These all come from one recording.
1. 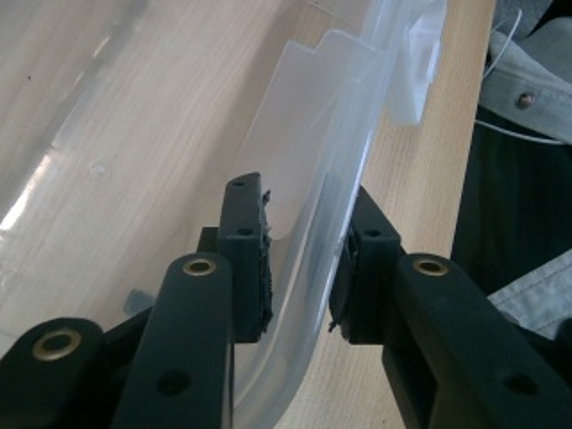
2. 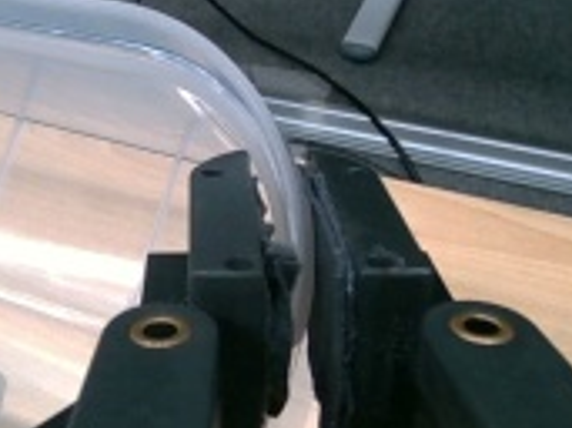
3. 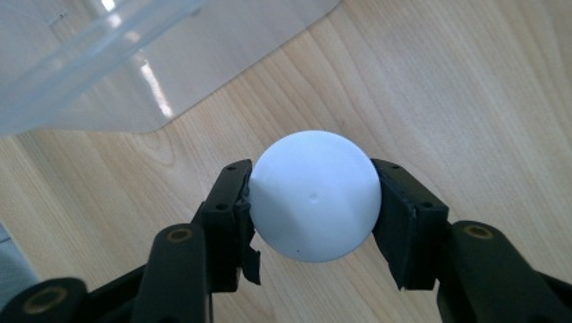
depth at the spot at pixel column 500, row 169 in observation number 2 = 46in
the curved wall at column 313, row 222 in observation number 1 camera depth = 3in
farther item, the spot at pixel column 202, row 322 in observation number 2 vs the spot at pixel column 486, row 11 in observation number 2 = the spot at pixel column 486, row 11 in observation number 2
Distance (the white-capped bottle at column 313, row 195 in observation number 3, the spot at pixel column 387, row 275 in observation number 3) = 5in
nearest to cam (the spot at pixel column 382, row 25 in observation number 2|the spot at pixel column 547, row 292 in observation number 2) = the spot at pixel column 547, row 292 in observation number 2
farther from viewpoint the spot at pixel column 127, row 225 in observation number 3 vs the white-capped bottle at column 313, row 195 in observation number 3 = the spot at pixel column 127, row 225 in observation number 3
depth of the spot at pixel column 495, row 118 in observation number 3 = 7in
